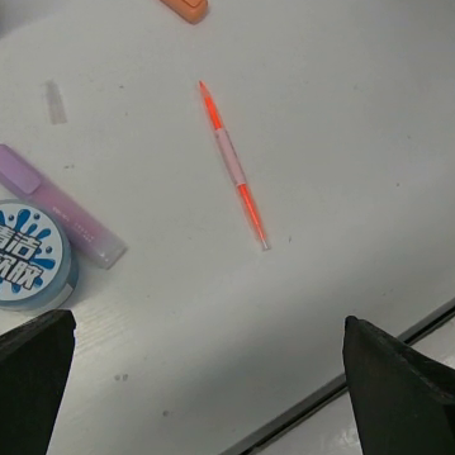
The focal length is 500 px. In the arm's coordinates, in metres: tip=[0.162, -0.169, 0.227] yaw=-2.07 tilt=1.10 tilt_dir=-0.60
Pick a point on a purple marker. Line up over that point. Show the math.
Purple marker: pixel (4, 164)
Spot straight below the gripper: (158, 352)
Error right in the image: about -0.114 m
Error up in the image: about 0.128 m
Image right, in the arm's axes = (cos(yaw), sin(yaw)) = (cos(-2.07), sin(-2.07)) = (-0.479, -0.878)
Image up, in the arm's axes = (-sin(yaw), cos(yaw)) = (0.878, -0.479)
Move = error right * image right + error up * image up = -0.114 * (-0.479, -0.878) + 0.128 * (0.878, -0.479) = (0.167, 0.039) m
New position = tip + move = (0.162, -0.169) + (0.167, 0.039) = (0.329, -0.130) m
Distance to move = sqrt(0.167^2 + 0.039^2) = 0.171 m
Lined up before moving (within 0.02 m)? 0.171 >= 0.02, so no
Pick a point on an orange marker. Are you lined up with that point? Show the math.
Orange marker: pixel (227, 150)
Spot straight below the gripper: (158, 352)
Error right in the image: about 0.047 m
Error up in the image: about 0.156 m
Image right, in the arm's axes = (cos(yaw), sin(yaw)) = (cos(-2.07), sin(-2.07)) = (-0.479, -0.878)
Image up, in the arm's axes = (-sin(yaw), cos(yaw)) = (0.878, -0.479)
Move = error right * image right + error up * image up = 0.047 * (-0.479, -0.878) + 0.156 * (0.878, -0.479) = (0.114, -0.116) m
New position = tip + move = (0.162, -0.169) + (0.114, -0.116) = (0.276, -0.285) m
Distance to move = sqrt(0.114^2 + (-0.116)^2) = 0.163 m
Lined up (within 0.02 m)? 0.163 >= 0.02, so no
